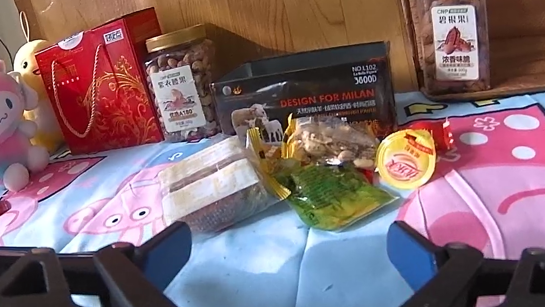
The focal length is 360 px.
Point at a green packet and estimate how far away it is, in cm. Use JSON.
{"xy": [330, 197], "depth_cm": 26.3}
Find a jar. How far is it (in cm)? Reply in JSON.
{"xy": [452, 30], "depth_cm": 39.6}
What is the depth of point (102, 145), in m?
0.535
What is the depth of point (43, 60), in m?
0.480
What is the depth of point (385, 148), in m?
0.273
